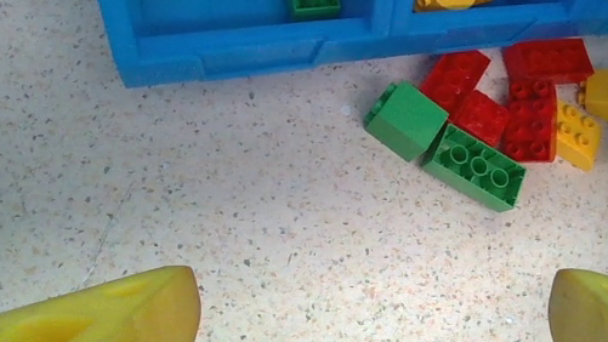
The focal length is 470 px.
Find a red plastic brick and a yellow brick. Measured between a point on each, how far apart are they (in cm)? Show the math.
Red plastic brick: pixel (558, 61), depth ≈ 36.5 cm
Yellow brick: pixel (578, 132), depth ≈ 34.8 cm
Difference across the image ≈ 5.6 cm
Depth difference = 36.5 − 34.8 = 1.7 cm
Straight-line distance = √(difference across the image² + depth difference²) = √(5.6² + 1.7²) = 5.9 cm
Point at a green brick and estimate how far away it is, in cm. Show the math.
Pixel: (405, 120)
Edge pixels: (379, 100), (433, 141)
Apparent size = √((433 − 379)² + (141 − 100)²) = 68 px
True size ≈ 4.3 cm
Depth = focal length × true size ÷ apparent size = 470 × 4.3 ÷ 68 = 29.7 cm
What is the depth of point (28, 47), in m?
0.281
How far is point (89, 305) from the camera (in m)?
0.073
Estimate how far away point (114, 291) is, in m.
0.078
